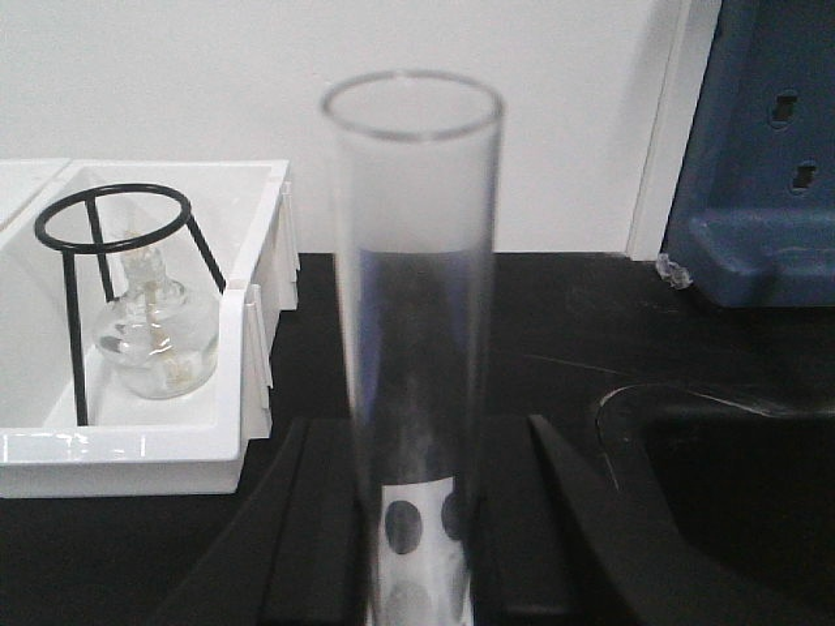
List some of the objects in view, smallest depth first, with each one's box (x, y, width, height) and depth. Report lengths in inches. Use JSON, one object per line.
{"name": "white tray", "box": [0, 160, 299, 337], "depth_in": 12.4}
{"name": "clear glass flask", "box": [94, 245, 125, 154], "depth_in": 15.9}
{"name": "white tray", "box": [0, 159, 69, 72], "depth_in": 18.7}
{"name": "blue plastic container", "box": [664, 0, 171, 306], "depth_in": 21.2}

